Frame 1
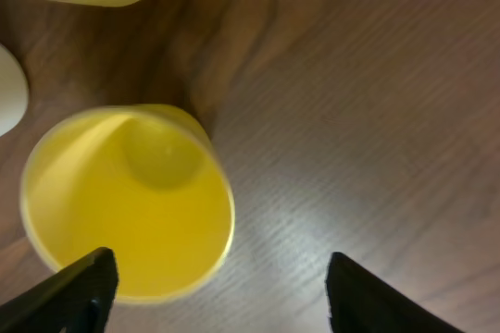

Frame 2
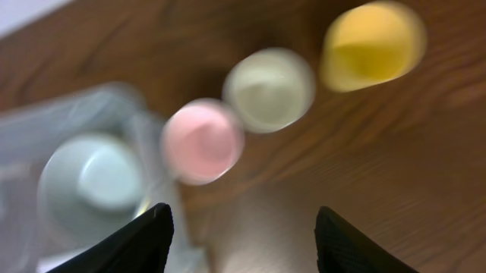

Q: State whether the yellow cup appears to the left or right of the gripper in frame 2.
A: right
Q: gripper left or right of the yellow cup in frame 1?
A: right
